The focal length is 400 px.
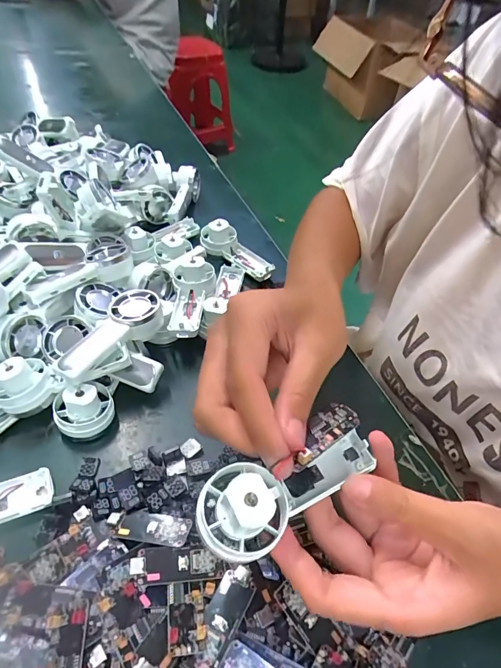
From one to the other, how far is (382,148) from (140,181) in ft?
0.85

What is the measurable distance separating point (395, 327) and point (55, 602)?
0.997ft

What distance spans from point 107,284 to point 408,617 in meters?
0.31

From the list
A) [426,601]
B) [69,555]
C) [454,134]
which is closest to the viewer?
[426,601]

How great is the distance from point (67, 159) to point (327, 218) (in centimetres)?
28.3

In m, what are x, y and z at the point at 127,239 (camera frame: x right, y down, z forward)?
(-0.121, -0.093, 0.396)

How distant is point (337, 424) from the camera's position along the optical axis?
19.5 cm

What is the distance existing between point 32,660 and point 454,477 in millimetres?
318

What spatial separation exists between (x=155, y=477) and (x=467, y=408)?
0.738 ft

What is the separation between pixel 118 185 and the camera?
18.28 inches

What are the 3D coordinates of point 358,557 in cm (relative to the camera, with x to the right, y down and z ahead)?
(5.3, 11.0, 18.7)

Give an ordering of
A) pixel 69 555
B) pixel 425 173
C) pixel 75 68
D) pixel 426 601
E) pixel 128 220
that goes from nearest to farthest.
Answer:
pixel 426 601 → pixel 69 555 → pixel 425 173 → pixel 128 220 → pixel 75 68

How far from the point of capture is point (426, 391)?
1.006 ft

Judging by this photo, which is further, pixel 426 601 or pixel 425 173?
pixel 425 173

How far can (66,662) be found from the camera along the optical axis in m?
0.18

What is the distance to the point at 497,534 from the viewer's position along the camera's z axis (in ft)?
0.54

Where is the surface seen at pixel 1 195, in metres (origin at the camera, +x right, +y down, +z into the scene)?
(-0.248, -0.137, 0.403)

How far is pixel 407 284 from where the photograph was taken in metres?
0.33

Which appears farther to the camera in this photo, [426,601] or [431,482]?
[431,482]

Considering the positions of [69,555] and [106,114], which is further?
[106,114]

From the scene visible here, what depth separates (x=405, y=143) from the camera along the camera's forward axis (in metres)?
0.30

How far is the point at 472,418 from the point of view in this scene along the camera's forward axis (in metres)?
0.28

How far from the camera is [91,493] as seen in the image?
0.818 feet
